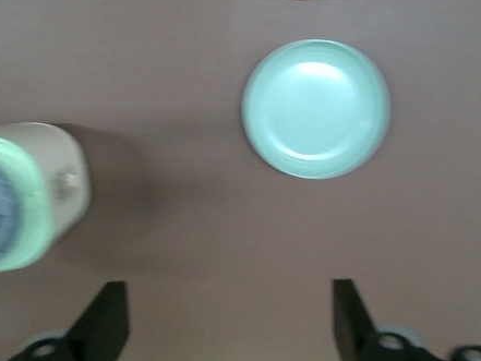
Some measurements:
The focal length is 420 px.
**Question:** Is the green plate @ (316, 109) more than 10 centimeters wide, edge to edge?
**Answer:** Yes

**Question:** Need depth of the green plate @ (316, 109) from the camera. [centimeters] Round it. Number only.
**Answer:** 61

